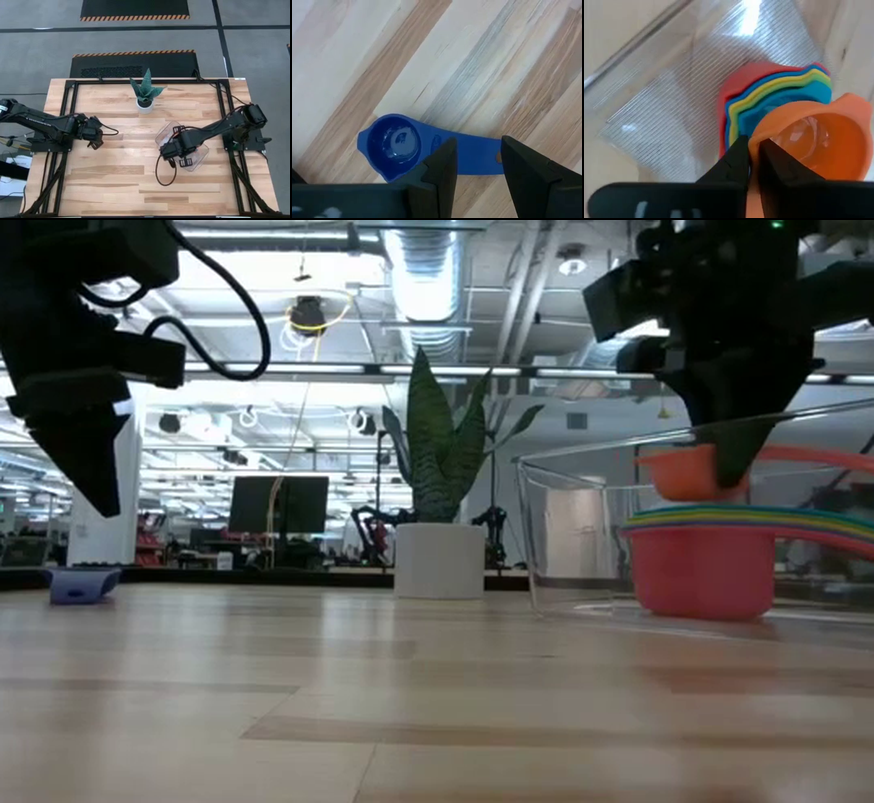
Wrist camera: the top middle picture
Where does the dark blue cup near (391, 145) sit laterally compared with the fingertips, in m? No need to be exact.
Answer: Left by 0.07 m.
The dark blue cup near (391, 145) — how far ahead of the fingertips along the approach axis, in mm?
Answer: 63 mm.
